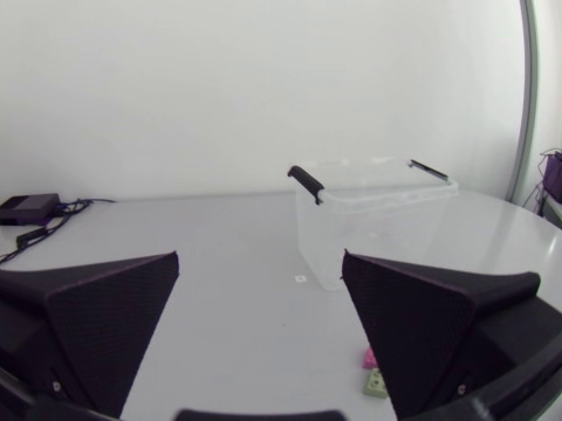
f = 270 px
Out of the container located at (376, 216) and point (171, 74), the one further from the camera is point (171, 74).
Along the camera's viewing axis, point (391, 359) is 69 millimeters out.
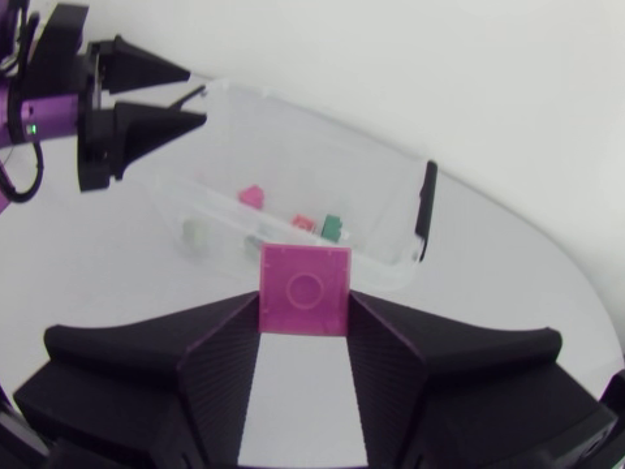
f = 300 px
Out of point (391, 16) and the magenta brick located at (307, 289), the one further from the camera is point (391, 16).
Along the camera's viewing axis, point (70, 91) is 125 millimeters out.
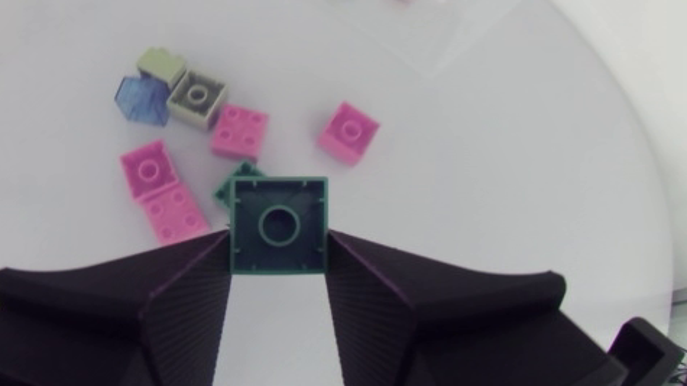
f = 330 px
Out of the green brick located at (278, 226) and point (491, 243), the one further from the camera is point (491, 243).
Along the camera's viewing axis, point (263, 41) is 242 millimeters out.
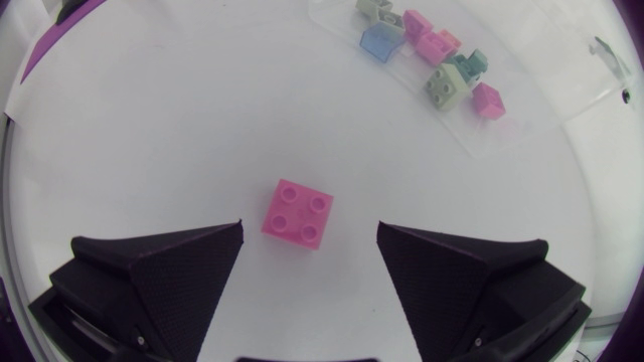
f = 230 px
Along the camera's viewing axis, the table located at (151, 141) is 138 millimeters out.
